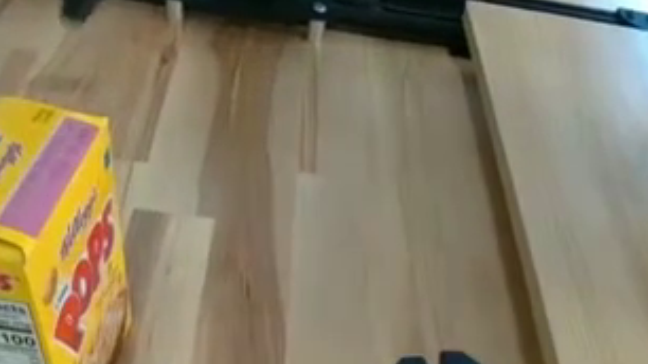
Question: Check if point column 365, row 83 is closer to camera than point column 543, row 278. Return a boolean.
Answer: false

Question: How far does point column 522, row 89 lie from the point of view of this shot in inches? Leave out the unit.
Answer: 18

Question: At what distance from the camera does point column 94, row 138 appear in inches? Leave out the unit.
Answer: 10

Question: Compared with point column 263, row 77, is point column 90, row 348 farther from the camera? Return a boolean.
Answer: false

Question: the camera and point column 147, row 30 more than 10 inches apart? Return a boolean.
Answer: true

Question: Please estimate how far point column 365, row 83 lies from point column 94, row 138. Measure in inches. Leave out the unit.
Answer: 12

